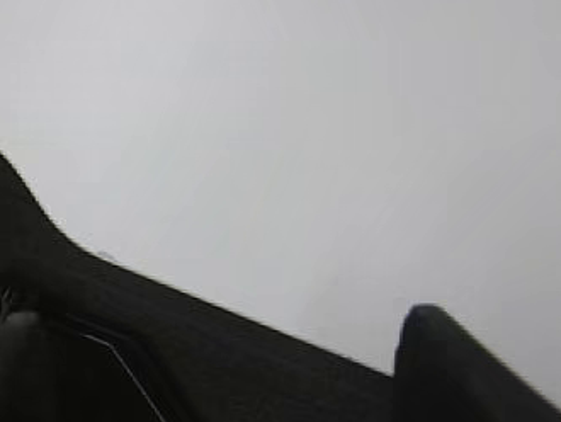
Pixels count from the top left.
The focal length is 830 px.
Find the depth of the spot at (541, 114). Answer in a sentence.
The spot at (541, 114) sits about 29.0 cm away.
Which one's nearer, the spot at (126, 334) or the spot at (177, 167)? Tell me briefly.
The spot at (177, 167), by the look of it.
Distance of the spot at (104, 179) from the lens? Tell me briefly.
Looks like 28.3 cm.
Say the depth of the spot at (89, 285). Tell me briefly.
94.9 cm from the camera.
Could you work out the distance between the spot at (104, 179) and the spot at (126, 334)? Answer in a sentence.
It's about 69.1 cm.
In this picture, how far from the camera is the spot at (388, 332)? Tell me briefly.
28.0 cm from the camera.
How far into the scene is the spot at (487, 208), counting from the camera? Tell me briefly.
28.6 cm or so.
